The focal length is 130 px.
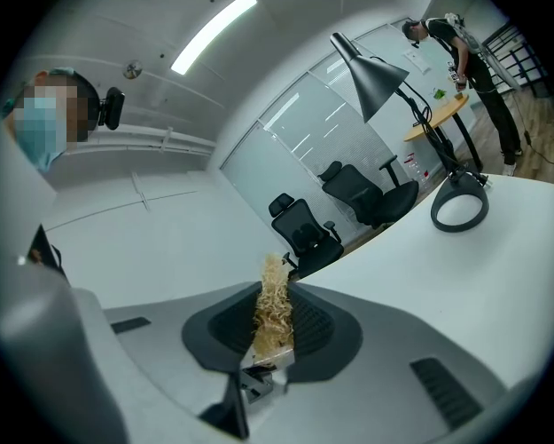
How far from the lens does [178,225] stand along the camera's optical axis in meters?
1.386

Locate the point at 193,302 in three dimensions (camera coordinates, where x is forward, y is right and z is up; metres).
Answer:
(0.067, -0.051, -0.049)

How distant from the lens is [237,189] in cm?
228.5

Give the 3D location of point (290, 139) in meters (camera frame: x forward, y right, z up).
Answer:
(1.759, 0.194, 1.198)

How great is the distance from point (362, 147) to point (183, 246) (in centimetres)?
252.9

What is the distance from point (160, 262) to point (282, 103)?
2553 mm

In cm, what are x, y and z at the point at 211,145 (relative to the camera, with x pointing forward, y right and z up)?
(205.0, -117.5, 136.4)

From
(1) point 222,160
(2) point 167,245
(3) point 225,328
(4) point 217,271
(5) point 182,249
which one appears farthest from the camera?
(1) point 222,160

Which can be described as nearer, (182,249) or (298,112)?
(182,249)

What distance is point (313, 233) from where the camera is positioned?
1.543 metres

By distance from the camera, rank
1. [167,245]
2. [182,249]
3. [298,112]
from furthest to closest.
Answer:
[298,112] > [182,249] > [167,245]

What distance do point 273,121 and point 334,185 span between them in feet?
4.475

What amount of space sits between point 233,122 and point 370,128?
2.137 m

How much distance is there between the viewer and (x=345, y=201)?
1300 mm

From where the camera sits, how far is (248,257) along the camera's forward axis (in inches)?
74.89

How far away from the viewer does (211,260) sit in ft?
4.791

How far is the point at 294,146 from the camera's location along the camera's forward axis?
1.772 metres

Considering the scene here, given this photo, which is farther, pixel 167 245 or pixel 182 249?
pixel 182 249

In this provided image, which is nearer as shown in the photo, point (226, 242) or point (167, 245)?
point (167, 245)

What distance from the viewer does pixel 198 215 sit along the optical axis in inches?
66.89

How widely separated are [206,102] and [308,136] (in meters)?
2.106

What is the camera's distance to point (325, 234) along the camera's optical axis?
1526 mm

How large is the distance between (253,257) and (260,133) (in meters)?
1.924
